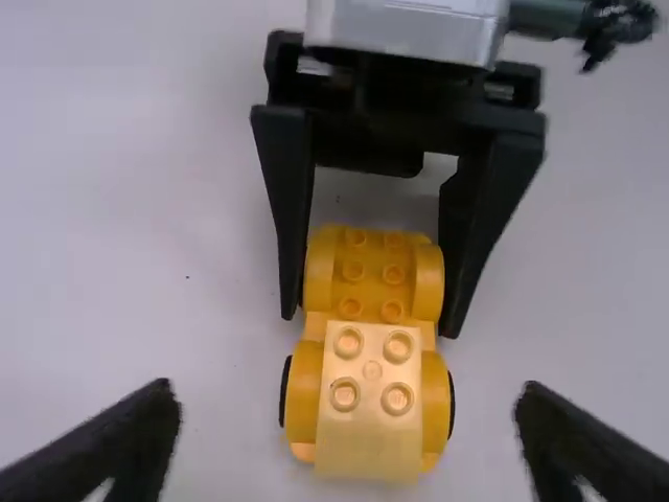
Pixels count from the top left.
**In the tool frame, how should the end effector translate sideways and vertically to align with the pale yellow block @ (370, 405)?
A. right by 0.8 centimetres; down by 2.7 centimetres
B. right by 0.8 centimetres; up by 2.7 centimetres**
A. right by 0.8 centimetres; down by 2.7 centimetres

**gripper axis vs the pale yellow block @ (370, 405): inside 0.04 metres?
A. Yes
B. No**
A. Yes

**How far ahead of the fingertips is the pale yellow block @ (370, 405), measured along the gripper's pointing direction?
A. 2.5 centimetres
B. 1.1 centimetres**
A. 2.5 centimetres

